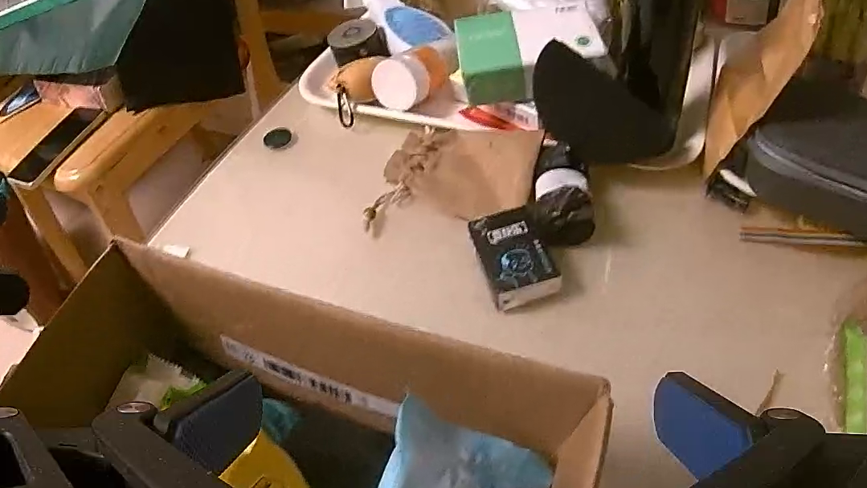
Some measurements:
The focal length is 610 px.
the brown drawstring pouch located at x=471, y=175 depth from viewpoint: 53 cm.
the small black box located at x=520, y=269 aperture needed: 5 cm.
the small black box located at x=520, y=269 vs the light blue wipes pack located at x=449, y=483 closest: The light blue wipes pack.
